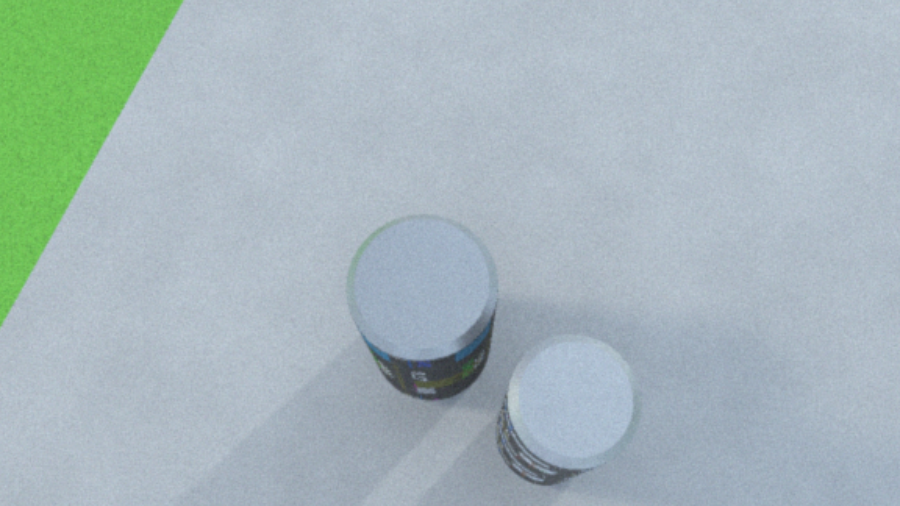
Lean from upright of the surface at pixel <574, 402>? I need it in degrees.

Around 90 deg.

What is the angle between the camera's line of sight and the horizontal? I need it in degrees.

Around 71 deg.

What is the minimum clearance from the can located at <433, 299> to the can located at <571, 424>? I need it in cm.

Around 2.1 cm.

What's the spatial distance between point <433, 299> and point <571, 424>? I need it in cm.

Around 7.7 cm.

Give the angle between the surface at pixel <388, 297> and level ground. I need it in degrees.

Around 0 deg.

